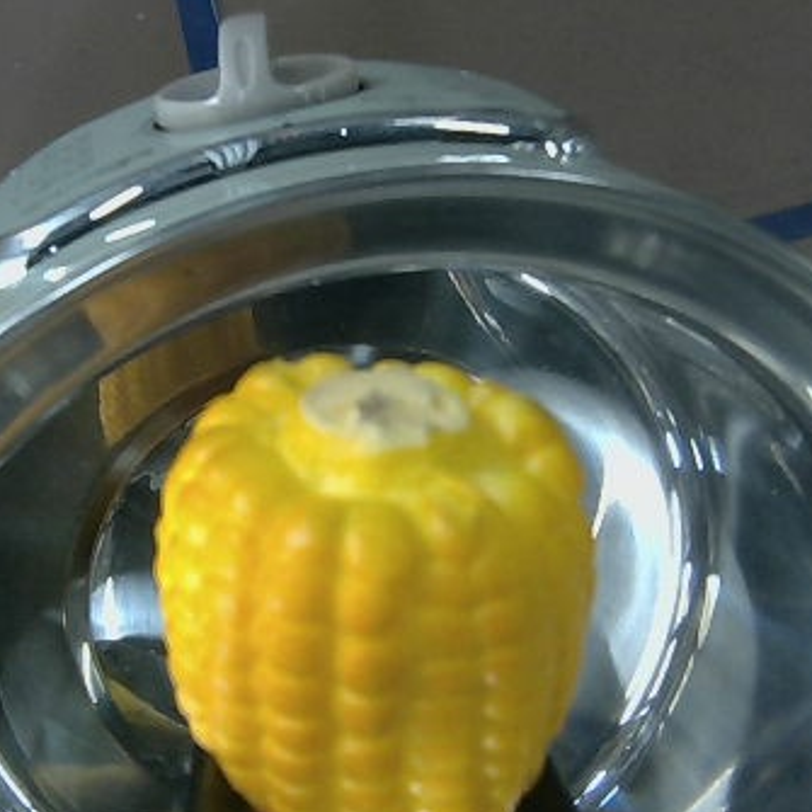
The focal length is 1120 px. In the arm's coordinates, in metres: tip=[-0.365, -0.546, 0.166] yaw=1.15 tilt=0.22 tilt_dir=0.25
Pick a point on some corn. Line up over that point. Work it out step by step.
Corn: at (376, 565)
Where the gripper would land: (359, 767)
Gap right in the picture ≈ -0.007 m
Gap up in the picture ≈ 0.050 m
Picture right, in the arm's axes = (cos(yaw), sin(yaw)) = (cos(1.15), sin(1.15)) = (0.408, 0.913)
Picture up, in the arm's axes = (-sin(yaw), cos(yaw)) = (-0.913, 0.408)
Move = gap right * picture right + gap up * picture up = -0.007 * (0.408, 0.913) + 0.050 * (-0.913, 0.408) = (-0.049, 0.014) m
Goal = tip + move = (-0.365, -0.546) + (-0.049, 0.014) = (-0.414, -0.532) m
Distance to move = sqrt((-0.049)^2 + 0.014^2) = 0.051 m
Lined up before the move (within 0.02 m)? 0.051 >= 0.02, so no
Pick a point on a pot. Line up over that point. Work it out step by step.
Pot: at (803, 687)
Where the gripper would land: (359, 767)
Gap right in the picture ≈ 0.113 m
Gap up in the picture ≈ -0.037 m, after correcting for the viewing angle (in raw pixels, the point is above the landing spot)
Picture right, in the arm's axes = (cos(yaw), sin(yaw)) = (cos(1.15), sin(1.15)) = (0.408, 0.913)
Picture up, in the arm's axes = (-sin(yaw), cos(yaw)) = (-0.913, 0.408)
Move = gap right * picture right + gap up * picture up = 0.113 * (0.408, 0.913) + (-0.037) * (-0.913, 0.408) = (0.080, 0.088) m
Goal = tip + move = (-0.365, -0.546) + (0.080, 0.088) = (-0.285, -0.458) m
Distance to move = sqrt(0.080^2 + 0.088^2) = 0.119 m
Lined up before the move (within 0.02 m)? 0.119 >= 0.02, so no
